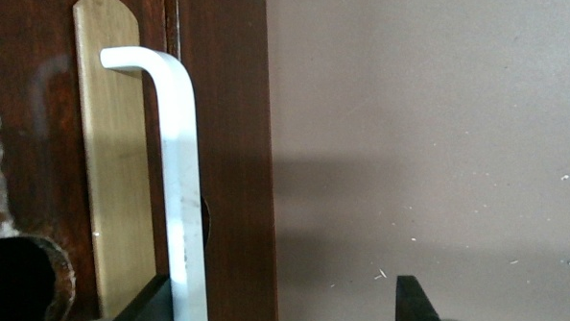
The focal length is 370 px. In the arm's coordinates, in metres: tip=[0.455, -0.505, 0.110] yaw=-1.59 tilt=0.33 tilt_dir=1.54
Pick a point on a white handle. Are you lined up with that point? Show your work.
White handle: pixel (167, 72)
Where the gripper would land: (348, 224)
Error right in the picture ≈ -0.028 m
Error up in the picture ≈ 0.093 m
Picture right, in the arm's axes = (cos(yaw), sin(yaw)) = (cos(-1.59), sin(-1.59)) = (-0.019, -1.000)
Picture up, in the arm's axes = (-sin(yaw), cos(yaw)) = (1.000, -0.019)
Move = error right × picture right + error up × picture up = -0.028 × (-0.019, -1.000) + 0.093 × (1.000, -0.019) = (0.094, 0.026) m
Target = tip + move = (0.455, -0.505) + (0.094, 0.026) = (0.549, -0.479) m
Length of the move = √(0.094² + 0.026²) = 0.098 m
Lined up (within 0.02 m)? 0.098 ≥ 0.02, so no
